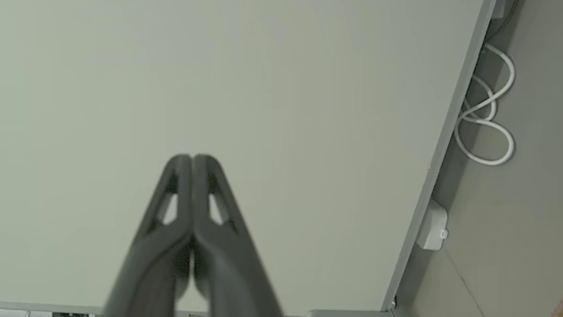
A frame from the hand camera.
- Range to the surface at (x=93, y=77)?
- The surface at (x=93, y=77) lies at roughly 26.5 inches from the camera.
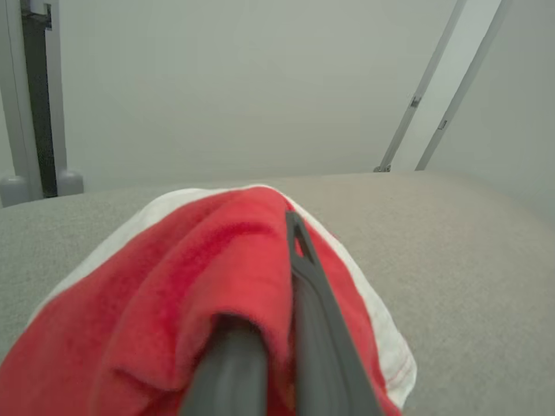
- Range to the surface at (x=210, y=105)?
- The surface at (x=210, y=105) lies at roughly 23.1 inches from the camera.
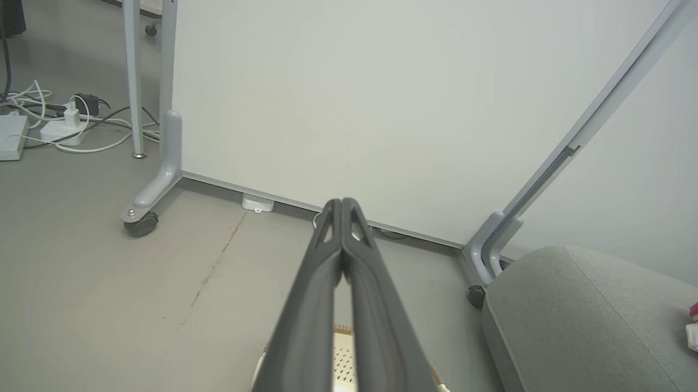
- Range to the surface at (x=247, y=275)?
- The surface at (x=247, y=275) lies at roughly 24.7 inches from the camera.
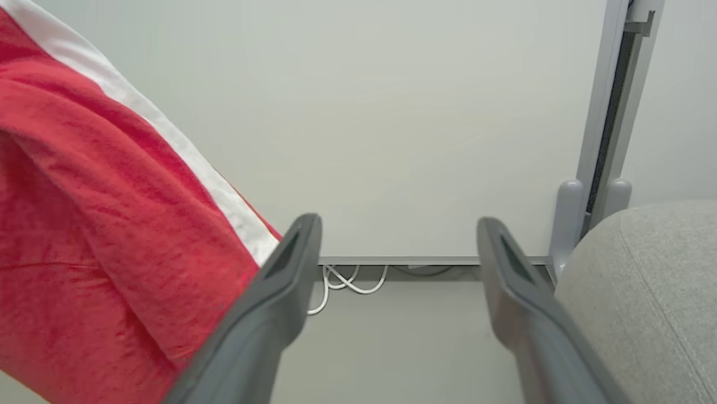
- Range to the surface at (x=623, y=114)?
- The surface at (x=623, y=114) lies at roughly 22.4 inches from the camera.
